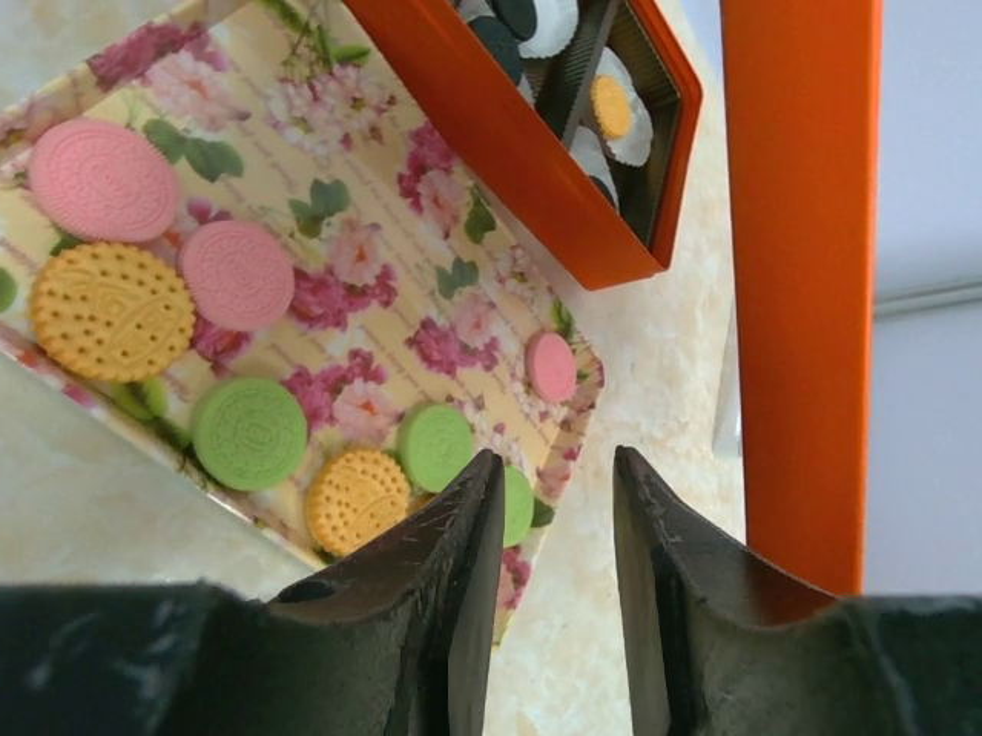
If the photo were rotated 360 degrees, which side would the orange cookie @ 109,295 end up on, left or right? Left.
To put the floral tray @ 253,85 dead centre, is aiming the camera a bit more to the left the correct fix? Yes.
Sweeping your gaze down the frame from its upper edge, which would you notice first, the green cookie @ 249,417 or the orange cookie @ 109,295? The orange cookie.
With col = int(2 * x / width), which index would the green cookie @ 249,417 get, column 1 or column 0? Column 0.
